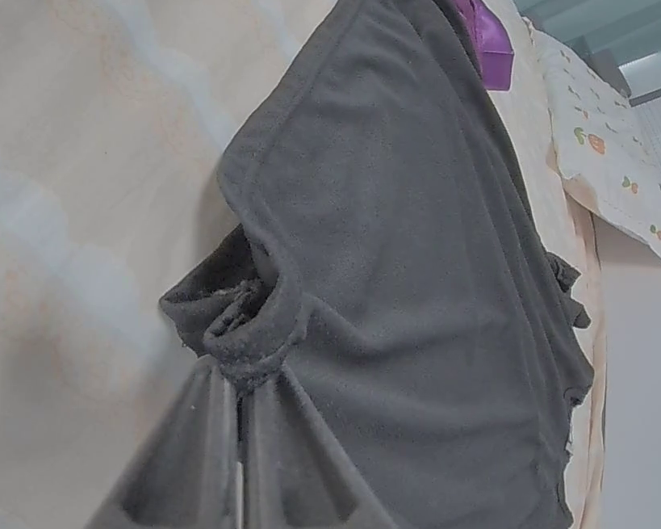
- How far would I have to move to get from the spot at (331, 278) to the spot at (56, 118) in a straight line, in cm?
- Approx. 12.0 centimeters
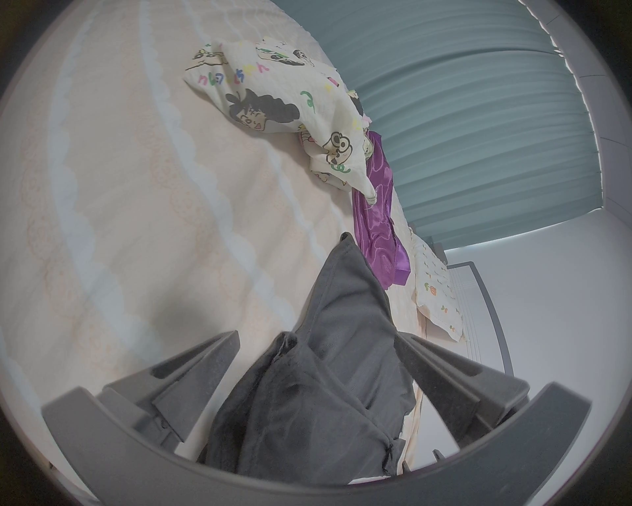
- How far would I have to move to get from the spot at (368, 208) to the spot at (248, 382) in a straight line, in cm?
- Approx. 25.9 centimeters
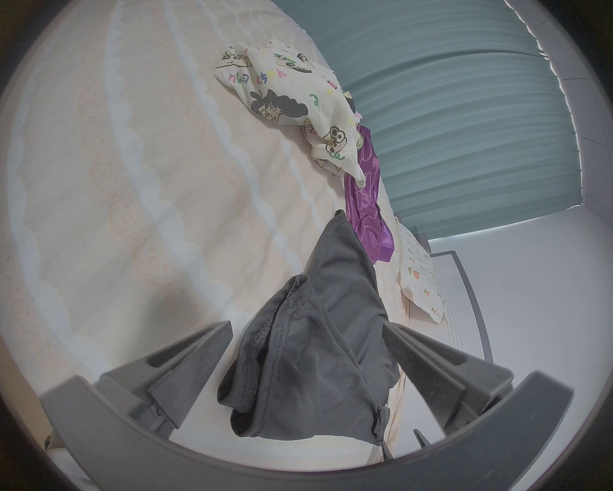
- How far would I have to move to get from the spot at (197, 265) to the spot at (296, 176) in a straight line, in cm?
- Approx. 15.0 centimeters
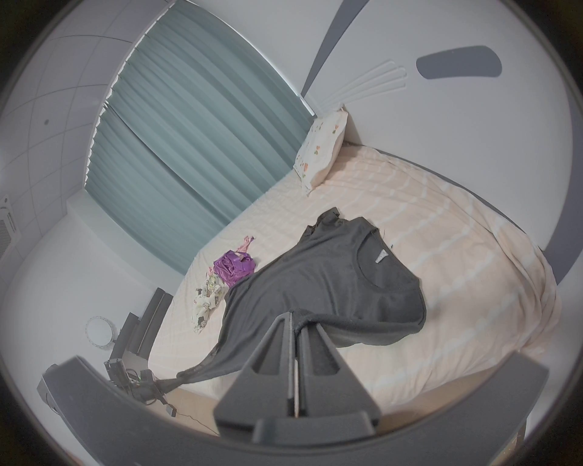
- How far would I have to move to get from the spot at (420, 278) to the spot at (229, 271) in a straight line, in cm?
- Approx. 71.4 centimeters
